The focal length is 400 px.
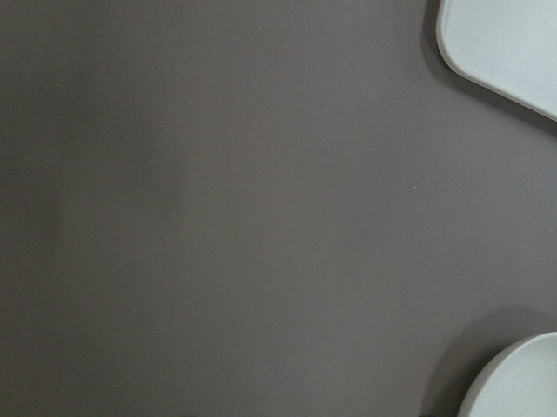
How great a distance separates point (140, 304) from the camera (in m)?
0.25

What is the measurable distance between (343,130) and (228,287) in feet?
0.46

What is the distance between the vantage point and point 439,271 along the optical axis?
328mm

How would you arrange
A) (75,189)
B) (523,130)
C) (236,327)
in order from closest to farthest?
1. (75,189)
2. (236,327)
3. (523,130)

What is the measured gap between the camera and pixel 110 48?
247 mm

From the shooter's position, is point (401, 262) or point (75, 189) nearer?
point (75, 189)

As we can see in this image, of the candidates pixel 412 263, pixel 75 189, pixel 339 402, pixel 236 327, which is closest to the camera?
pixel 75 189

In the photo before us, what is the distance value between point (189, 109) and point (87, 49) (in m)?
0.07

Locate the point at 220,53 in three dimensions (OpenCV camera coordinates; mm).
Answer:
(-39, -105, 269)

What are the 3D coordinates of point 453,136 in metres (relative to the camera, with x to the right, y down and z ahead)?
(0.143, -0.061, 0.332)

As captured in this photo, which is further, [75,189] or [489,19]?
[489,19]

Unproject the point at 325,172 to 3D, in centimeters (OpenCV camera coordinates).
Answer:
(3.4, -2.8, 29.4)

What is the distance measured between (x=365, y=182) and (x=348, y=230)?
3.9 centimetres

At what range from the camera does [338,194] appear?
0.30 metres

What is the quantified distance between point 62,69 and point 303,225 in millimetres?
180

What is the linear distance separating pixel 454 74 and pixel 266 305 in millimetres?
240

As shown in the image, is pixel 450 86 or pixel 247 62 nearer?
pixel 247 62

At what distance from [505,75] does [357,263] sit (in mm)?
210

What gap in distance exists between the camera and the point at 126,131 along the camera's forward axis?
25.0 cm

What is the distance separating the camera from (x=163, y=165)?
0.26 metres

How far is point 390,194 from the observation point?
0.31 metres

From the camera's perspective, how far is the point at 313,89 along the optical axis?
0.29 m

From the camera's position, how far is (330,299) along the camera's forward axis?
296 mm
